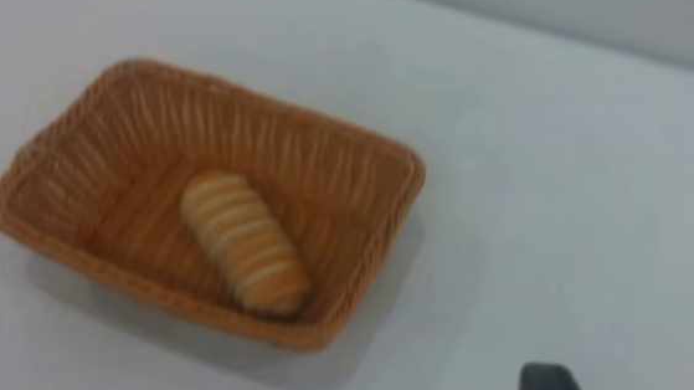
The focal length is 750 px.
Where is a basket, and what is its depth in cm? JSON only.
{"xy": [91, 191], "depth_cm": 64.9}
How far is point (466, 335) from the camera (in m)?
0.62
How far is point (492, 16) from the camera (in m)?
0.84
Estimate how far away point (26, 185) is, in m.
0.59
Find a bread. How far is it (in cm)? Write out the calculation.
Location: (240, 235)
Edges: (216, 264), (277, 221)
Apparent size = sqrt((277 - 216)^2 + (264 - 221)^2) = 75 px
Physical size: about 5.9 cm
Distance from the camera = focal length * physical size / apparent size = 750 * 5.9 / 75 = 59.0 cm
